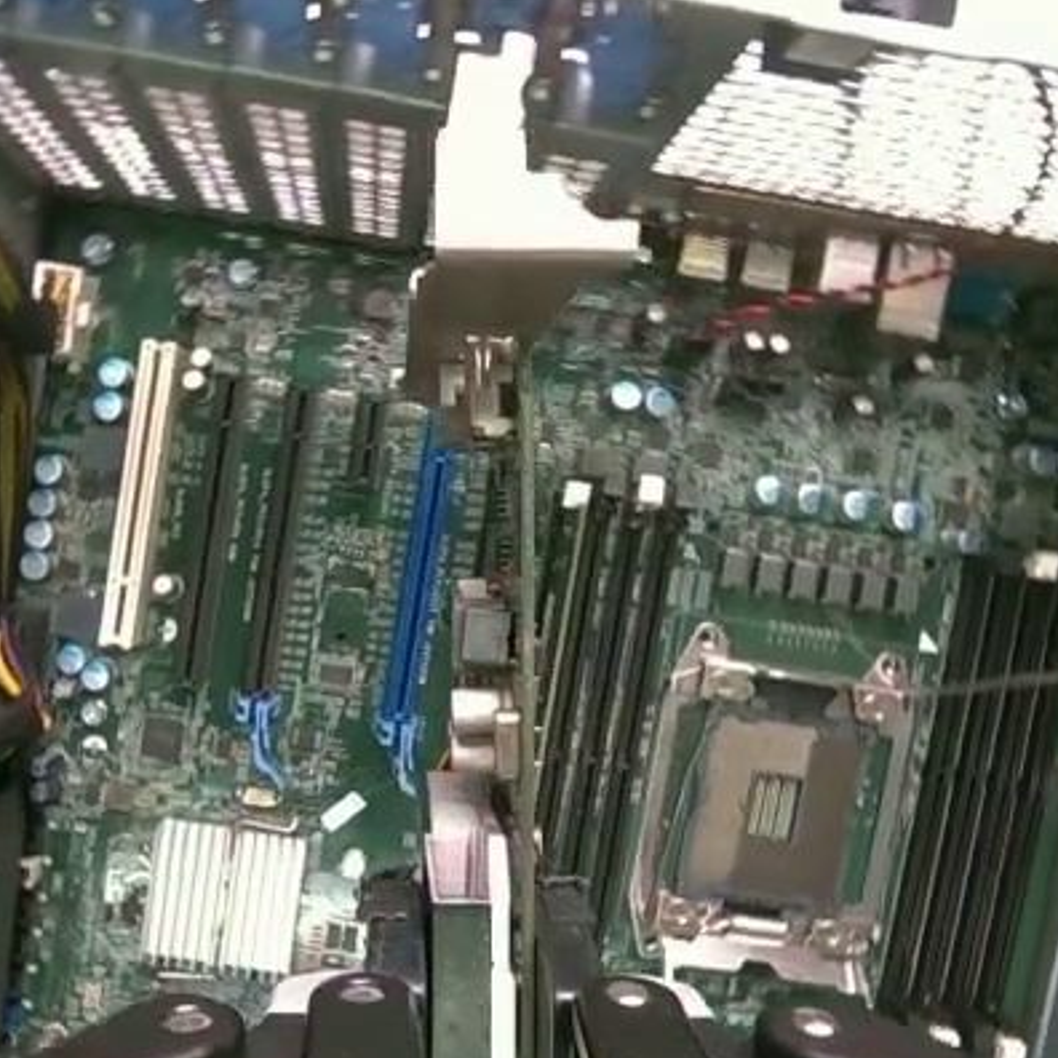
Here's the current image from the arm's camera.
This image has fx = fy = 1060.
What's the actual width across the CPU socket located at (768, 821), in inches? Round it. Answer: 3 in.
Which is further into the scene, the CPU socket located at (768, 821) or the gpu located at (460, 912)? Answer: The CPU socket.
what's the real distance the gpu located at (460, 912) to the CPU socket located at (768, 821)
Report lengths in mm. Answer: 211 mm.
